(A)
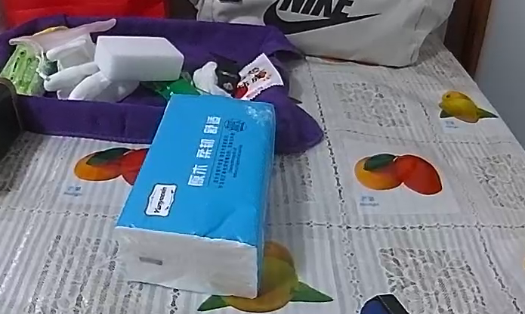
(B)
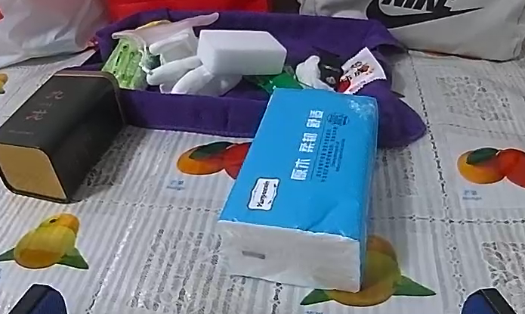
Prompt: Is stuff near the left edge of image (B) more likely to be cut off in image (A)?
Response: Yes

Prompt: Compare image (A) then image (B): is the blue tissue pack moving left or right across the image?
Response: Right

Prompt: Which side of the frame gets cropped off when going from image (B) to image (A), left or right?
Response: Left

